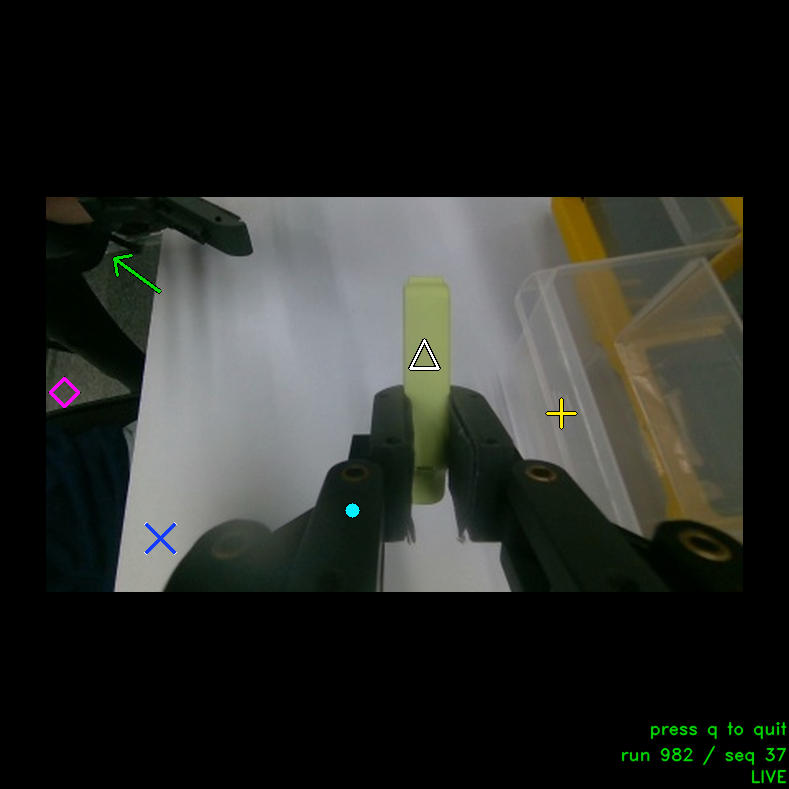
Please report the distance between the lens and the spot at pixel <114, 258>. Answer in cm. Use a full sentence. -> In this image, the depth of the spot at pixel <114, 258> is roughly 118.4 cm.
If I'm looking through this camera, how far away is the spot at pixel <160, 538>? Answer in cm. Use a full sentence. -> Measured from the camera, the spot at pixel <160, 538> is 21.8 cm away.
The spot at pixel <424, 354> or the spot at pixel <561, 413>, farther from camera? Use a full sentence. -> Comparing the spot at pixel <561, 413> and the spot at pixel <424, 354>, the more distant object is the spot at pixel <561, 413>.
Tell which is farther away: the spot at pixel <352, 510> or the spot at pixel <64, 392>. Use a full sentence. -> Of the spot at pixel <352, 510> and the spot at pixel <64, 392>, the more distant from the viewpoint is the spot at pixel <64, 392>.
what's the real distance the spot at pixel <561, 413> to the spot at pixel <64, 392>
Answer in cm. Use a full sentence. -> The estimated distance from the spot at pixel <64, 392> to the spot at pixel <561, 413> is 132.5 cm.
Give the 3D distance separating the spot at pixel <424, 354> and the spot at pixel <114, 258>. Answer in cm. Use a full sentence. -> The distance from the spot at pixel <424, 354> to the spot at pixel <114, 258> is 151.3 cm.
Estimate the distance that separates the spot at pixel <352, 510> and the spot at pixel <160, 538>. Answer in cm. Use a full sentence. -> In the real scene, the spot at pixel <352, 510> and the spot at pixel <160, 538> are separated by 22.0 cm, point to point.
